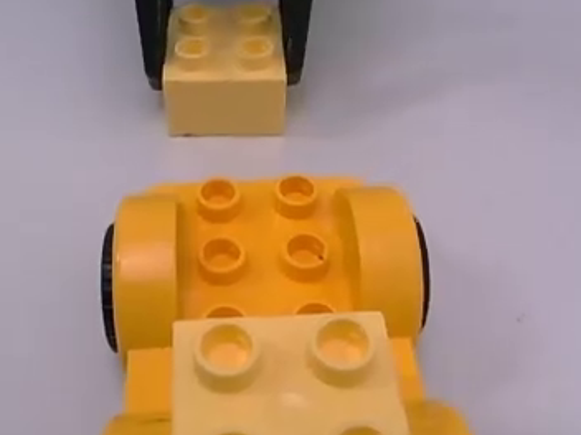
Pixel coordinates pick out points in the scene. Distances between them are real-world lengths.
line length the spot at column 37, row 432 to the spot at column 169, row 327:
4 centimeters.
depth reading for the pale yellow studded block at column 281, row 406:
9 centimeters.
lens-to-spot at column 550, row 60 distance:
21 centimeters.
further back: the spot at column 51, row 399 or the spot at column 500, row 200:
The spot at column 500, row 200.
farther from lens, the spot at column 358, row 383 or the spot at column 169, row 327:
The spot at column 169, row 327.
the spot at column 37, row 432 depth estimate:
12 centimeters.
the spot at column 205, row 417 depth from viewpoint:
9 centimeters.
